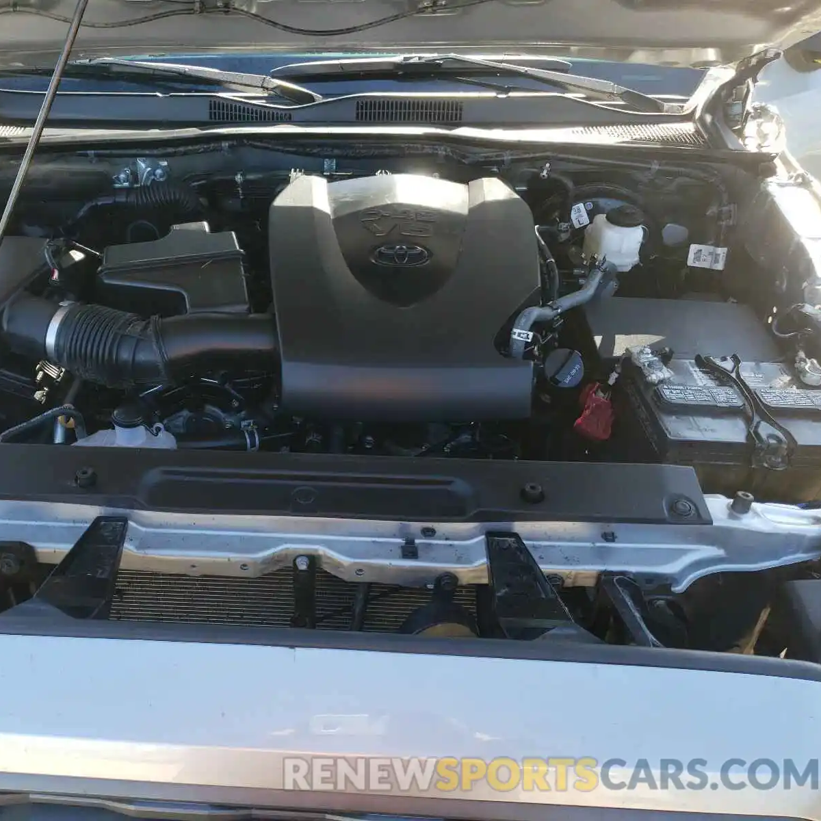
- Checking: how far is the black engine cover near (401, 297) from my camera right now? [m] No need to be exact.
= 1.4
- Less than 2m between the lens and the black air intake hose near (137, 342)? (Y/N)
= Y
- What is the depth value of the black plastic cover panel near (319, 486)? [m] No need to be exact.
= 1.3
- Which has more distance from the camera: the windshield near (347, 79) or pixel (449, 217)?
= windshield near (347, 79)
